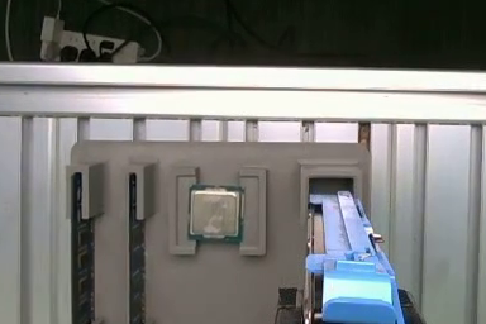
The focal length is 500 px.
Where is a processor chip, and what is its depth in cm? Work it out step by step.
Location: (214, 219)
Edge pixels: (214, 239), (216, 187)
Size in pixels = sqrt((216 - 214)^2 + (239 - 187)^2) = 52 px
Real size ≈ 3.5 cm
Distance = focal length * real size / size in pixels = 500 * 3.5 / 52 = 33.7 cm
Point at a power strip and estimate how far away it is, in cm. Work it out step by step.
Location: (62, 47)
Edge pixels: (41, 39), (134, 42)
Size in pixels = sqrt((134 - 41)^2 + (42 - 39)^2) = 93 px
Real size ≈ 21.0 cm
Distance = focal length * real size / size in pixels = 500 * 21.0 / 93 = 112.9 cm
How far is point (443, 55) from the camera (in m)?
1.191
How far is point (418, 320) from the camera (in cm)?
13.0
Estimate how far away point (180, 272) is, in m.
0.343
